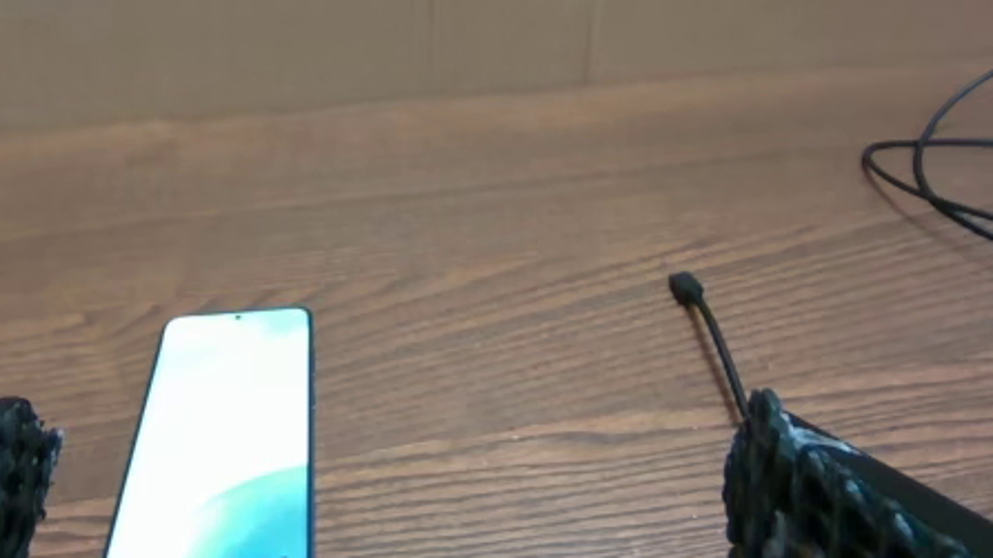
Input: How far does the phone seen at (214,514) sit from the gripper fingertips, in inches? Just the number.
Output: 8.2
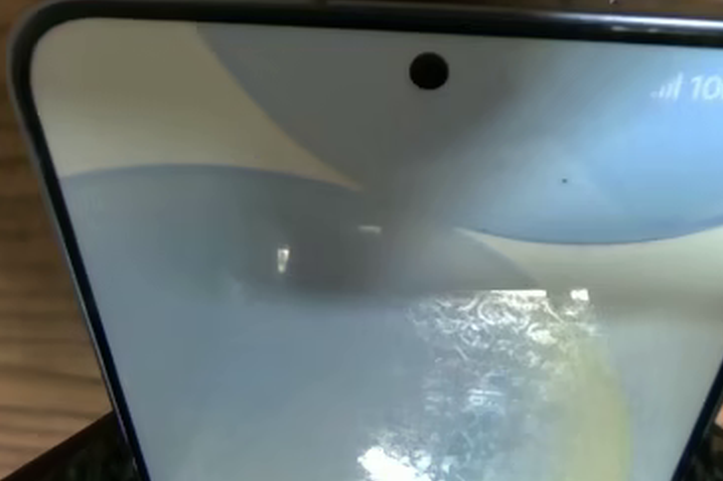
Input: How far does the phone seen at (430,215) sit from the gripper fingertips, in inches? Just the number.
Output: 1.7
